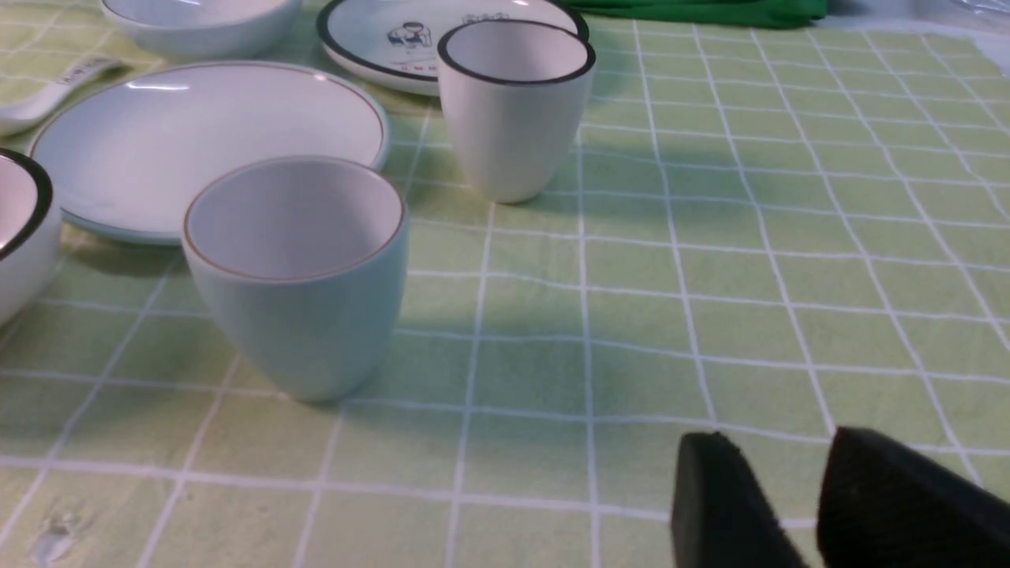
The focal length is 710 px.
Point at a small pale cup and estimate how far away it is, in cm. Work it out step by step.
Position in the image: (296, 223)
Edge pixels: (295, 156), (295, 398)
Apparent size = 398 - 156 = 242 px
Actual size: about 9.1 cm
Depth = focal length * actual size / apparent size = 710 * 9.1 / 242 = 26.7 cm
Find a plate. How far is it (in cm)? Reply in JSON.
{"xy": [191, 121], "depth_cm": 41.4}
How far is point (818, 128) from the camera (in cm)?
47.0
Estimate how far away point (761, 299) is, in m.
0.34
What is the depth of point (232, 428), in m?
0.27
